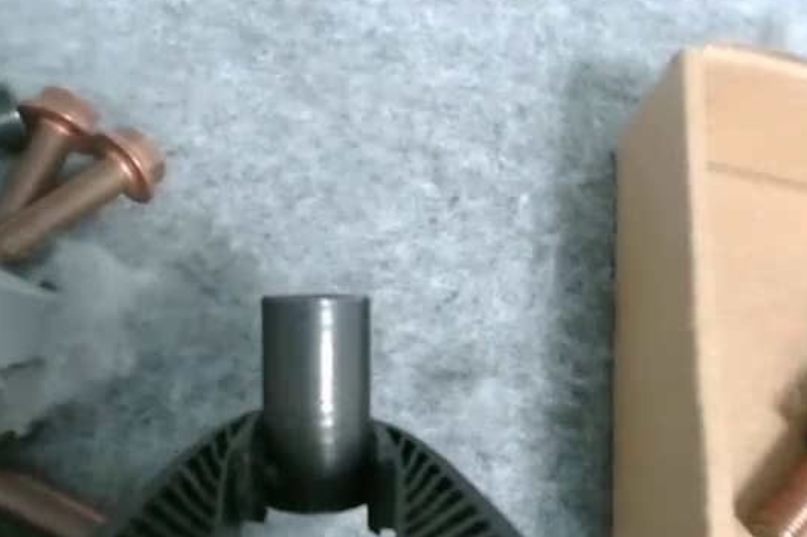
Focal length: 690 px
> how wide would u say the dark sleeve at pixel 315,400 is
A rough figure will do. Tell me briefly.
The dark sleeve at pixel 315,400 is approximately 2 centimetres in width.
> Let me know the depth of the dark sleeve at pixel 315,400. A rough figure will do. Tell me briefly.
The dark sleeve at pixel 315,400 lies at roughly 11 centimetres from the camera.
> what length is the dark sleeve at pixel 315,400
A rough figure will do. Tell me briefly.
The estimate for the length of the dark sleeve at pixel 315,400 is 4 centimetres.
